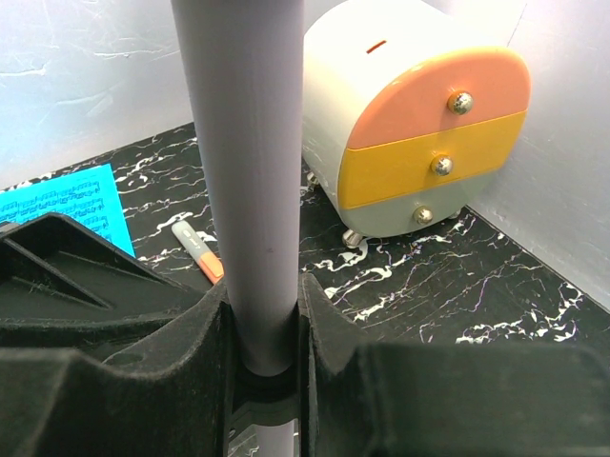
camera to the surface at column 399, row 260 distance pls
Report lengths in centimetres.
53.2 centimetres
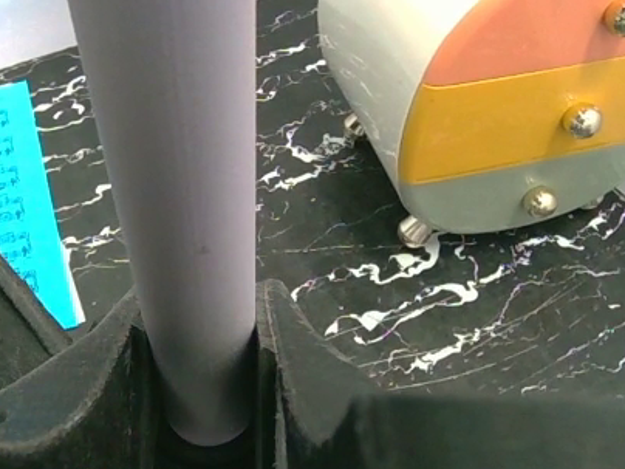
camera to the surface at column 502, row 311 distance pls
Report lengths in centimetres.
50.5 centimetres
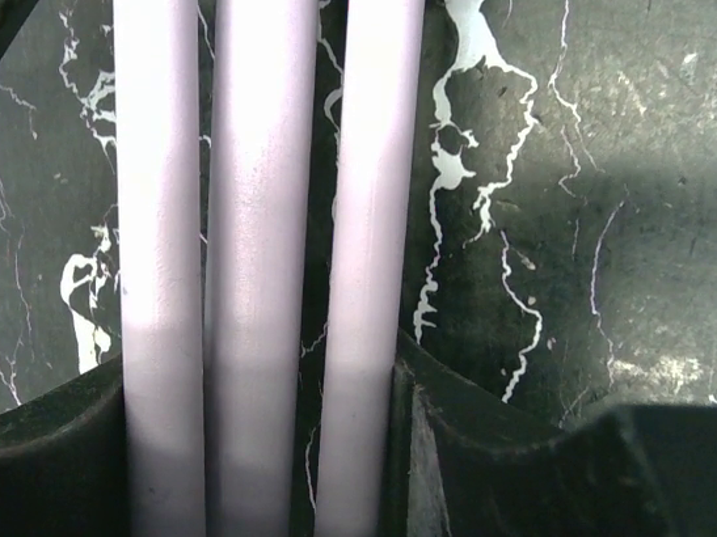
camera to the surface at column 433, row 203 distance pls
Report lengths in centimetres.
14.4 centimetres
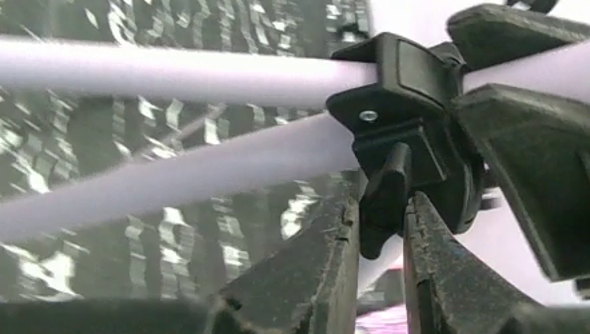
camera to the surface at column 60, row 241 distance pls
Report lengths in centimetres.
37.6 centimetres
